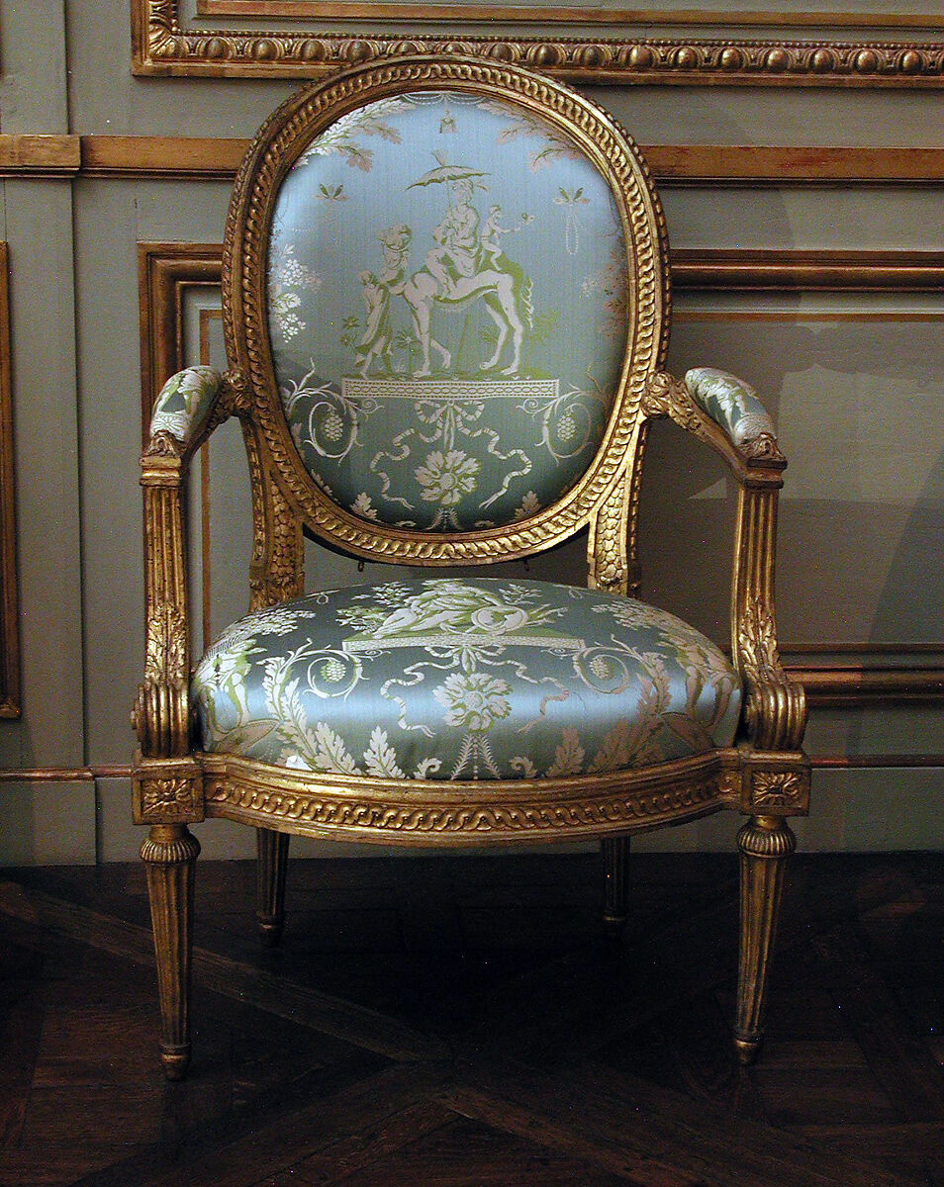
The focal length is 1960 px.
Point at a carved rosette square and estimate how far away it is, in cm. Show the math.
Pixel: (167, 794)
Edge pixels: (133, 794), (202, 793)
Size in the image = sqrt((202 - 133)^2 + (794 - 793)^2) = 69 px
Physical size: about 6.4 cm
Distance from the camera = focal length * physical size / size in the image = 1960 * 6.4 / 69 = 181.8 cm
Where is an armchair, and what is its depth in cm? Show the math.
Pixel: (452, 456)
Edge pixels: (424, 57), (474, 841)
Size in the image = sqrt((474 - 424)^2 + (841 - 57)^2) = 786 px
Physical size: about 84.2 cm
Distance from the camera = focal length * physical size / size in the image = 1960 * 84.2 / 786 = 210.0 cm
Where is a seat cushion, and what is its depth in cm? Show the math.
Pixel: (463, 683)
Edge pixels: (192, 683), (738, 683)
Size in the image = 738 - 192 = 546 px
Physical size: about 50.3 cm
Distance from the camera = focal length * physical size / size in the image = 1960 * 50.3 / 546 = 180.6 cm
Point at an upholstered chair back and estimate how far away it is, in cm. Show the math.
Pixel: (450, 299)
Edge pixels: (443, 534), (453, 71)
Size in the image = sqrt((453 - 443)^2 + (534 - 71)^2) = 463 px
Physical size: about 50.2 cm
Distance from the camera = focal length * physical size / size in the image = 1960 * 50.2 / 463 = 212.5 cm
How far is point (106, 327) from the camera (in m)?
2.37
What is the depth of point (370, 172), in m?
2.11
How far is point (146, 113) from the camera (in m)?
2.32
